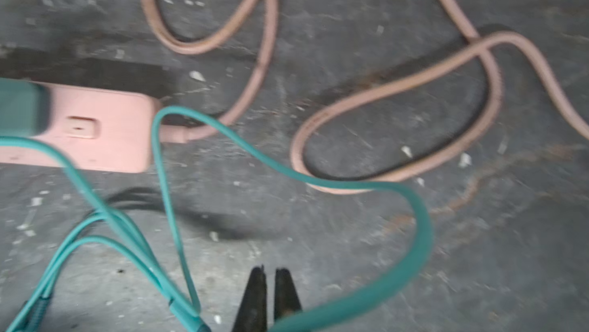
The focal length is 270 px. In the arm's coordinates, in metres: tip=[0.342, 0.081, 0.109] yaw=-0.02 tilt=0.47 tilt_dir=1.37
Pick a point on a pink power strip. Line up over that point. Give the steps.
Pink power strip: at (99, 130)
Going straight down, the gripper lands at: (276, 280)
Error right in the image ≈ -0.096 m
Error up in the image ≈ 0.048 m
Image right, in the arm's axes = (cos(yaw), sin(yaw)) = (cos(-0.02), sin(-0.02)) = (1.000, -0.020)
Image up, in the arm's axes = (-sin(yaw), cos(yaw)) = (0.020, 1.000)
Move = error right × image right + error up × image up = -0.096 × (1.000, -0.020) + 0.048 × (0.020, 1.000) = (-0.095, 0.050) m
New position = tip + move = (0.342, 0.081) + (-0.095, 0.050) = (0.247, 0.131) m
Distance to move = √((-0.095)² + 0.050²) = 0.107 m
Lined up before the move (within 0.02 m)? 0.107 ≥ 0.02, so no
